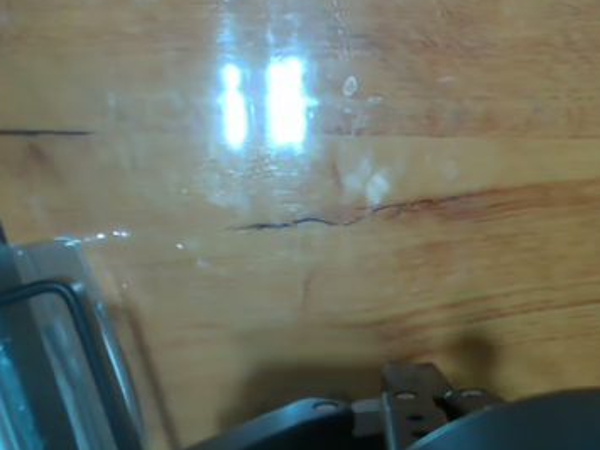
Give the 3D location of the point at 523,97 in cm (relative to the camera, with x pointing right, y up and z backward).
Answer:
(13.7, 7.8, -47.2)

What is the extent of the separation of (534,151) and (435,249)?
86 mm

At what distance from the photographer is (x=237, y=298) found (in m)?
0.47

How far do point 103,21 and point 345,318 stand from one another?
234mm

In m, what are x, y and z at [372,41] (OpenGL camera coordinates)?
(0.045, 0.112, -0.467)

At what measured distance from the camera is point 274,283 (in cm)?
46.8

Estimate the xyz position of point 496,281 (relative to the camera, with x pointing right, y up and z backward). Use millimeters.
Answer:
(120, -35, -474)

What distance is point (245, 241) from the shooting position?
46.7cm

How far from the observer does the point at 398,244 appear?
471mm

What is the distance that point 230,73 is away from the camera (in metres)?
0.46

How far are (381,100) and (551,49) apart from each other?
109mm

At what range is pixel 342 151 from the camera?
18.42 inches

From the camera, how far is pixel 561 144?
0.47 meters

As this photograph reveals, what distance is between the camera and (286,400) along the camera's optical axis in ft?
1.54

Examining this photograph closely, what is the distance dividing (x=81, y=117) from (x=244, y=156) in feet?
0.33

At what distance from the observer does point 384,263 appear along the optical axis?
1.544 feet

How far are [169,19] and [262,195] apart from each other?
0.12 meters

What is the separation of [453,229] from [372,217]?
50mm
